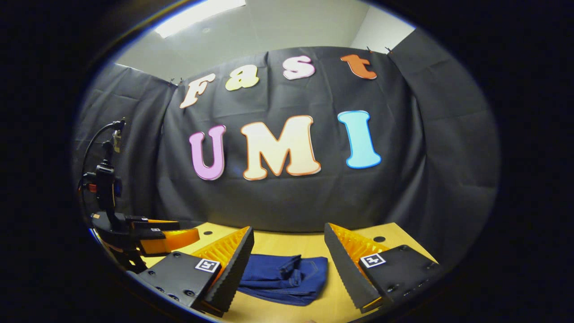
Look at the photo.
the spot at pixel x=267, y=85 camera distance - 27.1 in
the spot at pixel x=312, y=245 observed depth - 20.5 in
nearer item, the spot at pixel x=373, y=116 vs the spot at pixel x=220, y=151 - the spot at pixel x=373, y=116
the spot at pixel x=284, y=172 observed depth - 25.8 in
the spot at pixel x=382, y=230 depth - 19.7 in
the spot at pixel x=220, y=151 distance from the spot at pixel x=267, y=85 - 19.5 in
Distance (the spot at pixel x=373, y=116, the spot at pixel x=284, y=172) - 21.4 in
